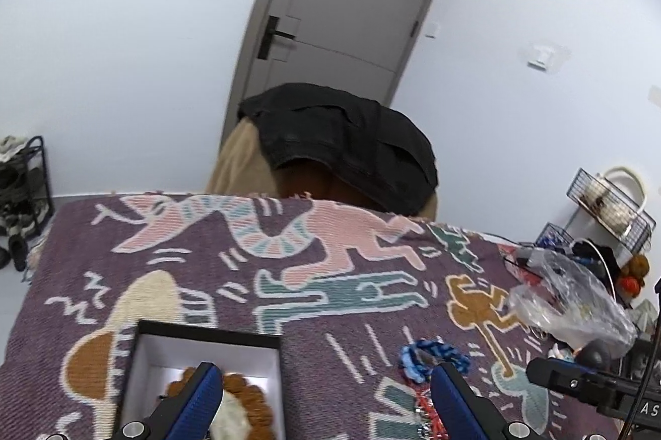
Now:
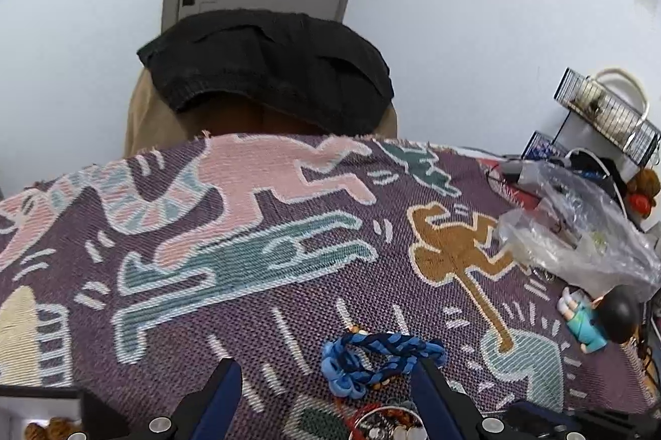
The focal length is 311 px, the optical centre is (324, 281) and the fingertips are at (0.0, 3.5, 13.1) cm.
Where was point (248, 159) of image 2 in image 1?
[342, 222]
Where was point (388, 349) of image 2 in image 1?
[441, 353]
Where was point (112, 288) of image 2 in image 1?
[250, 290]
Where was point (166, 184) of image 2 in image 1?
[282, 227]
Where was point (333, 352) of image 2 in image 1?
[409, 351]
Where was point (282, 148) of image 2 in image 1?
[364, 219]
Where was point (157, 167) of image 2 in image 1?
[276, 212]
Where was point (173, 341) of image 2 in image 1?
[301, 332]
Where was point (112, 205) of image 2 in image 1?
[239, 231]
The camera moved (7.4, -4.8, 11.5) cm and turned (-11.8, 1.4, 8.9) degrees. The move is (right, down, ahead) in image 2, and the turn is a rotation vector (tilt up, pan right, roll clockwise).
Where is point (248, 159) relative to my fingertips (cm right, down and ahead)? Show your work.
In image 1: (342, 222)
Lens distortion: too large to triangulate
Depth by eye ≈ 30.5 cm
Right of the camera ≈ -8.1 cm
Down from the camera ≈ -13.0 cm
Offset = (right, down, depth) - fingertips = (-8.1, -13.0, 30.5) - (0.0, 3.5, 13.1) = (-8.1, -16.5, 17.4) cm
If I closed now, would that point be between the fingertips? no
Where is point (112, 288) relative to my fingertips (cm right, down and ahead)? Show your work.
In image 1: (250, 290)
Lens distortion: too large to triangulate
Depth by eye ≈ 19.6 cm
Right of the camera ≈ -16.1 cm
Down from the camera ≈ 0.5 cm
Offset = (right, down, depth) - fingertips = (-16.1, 0.5, 19.6) - (0.0, 3.5, 13.1) = (-16.1, -3.0, 6.5) cm
If I closed now, would that point be between the fingertips? no
